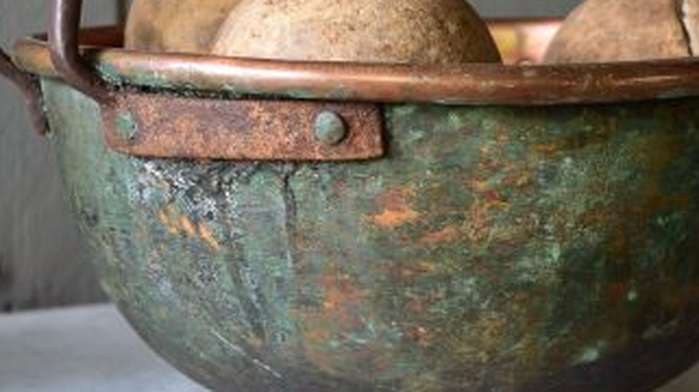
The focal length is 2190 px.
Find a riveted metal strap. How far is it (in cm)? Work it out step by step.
Position in the image: (242, 127)
Edges: (103, 123), (382, 136)
Size in pixels = √((382 − 103)² + (136 − 123)²) = 279 px
Actual size ≈ 11.3 cm
Depth = focal length × actual size ÷ size in pixels = 2190 × 11.3 ÷ 279 = 88.7 cm
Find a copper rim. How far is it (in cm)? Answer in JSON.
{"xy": [464, 79], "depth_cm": 86.3}
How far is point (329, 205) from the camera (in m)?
0.890
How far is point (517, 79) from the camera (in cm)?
86.7
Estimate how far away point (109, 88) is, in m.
0.914
